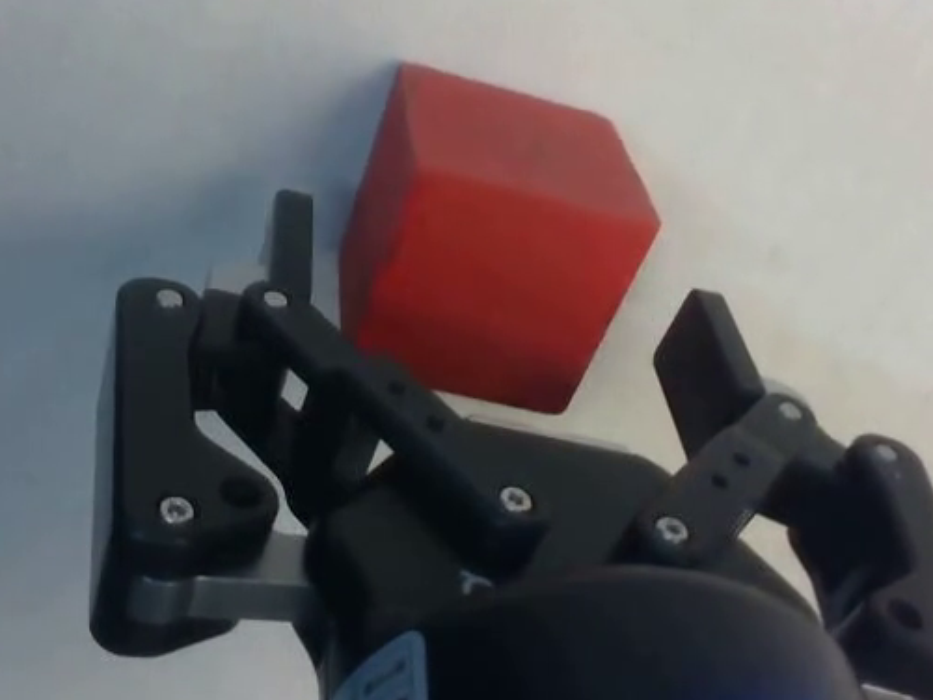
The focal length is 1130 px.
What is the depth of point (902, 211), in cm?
26.9
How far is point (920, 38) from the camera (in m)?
0.244
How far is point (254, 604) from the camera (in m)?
0.149
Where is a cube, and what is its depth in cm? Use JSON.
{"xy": [496, 233], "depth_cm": 20.7}
